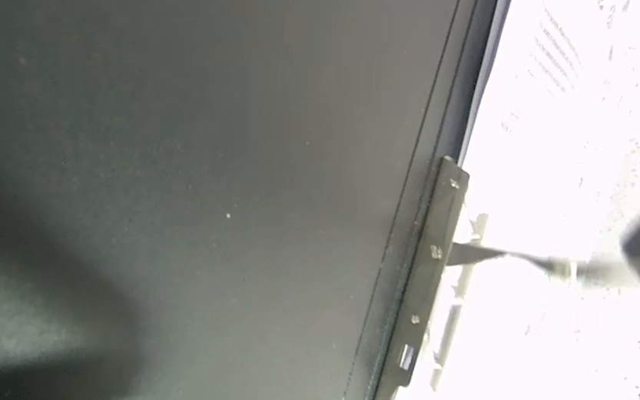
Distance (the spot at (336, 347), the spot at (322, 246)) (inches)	1.5
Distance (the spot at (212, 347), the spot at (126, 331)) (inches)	1.1
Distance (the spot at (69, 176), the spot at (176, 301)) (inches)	1.4
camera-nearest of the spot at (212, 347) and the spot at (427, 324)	spot at (212, 347)
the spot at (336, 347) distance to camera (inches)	6.7
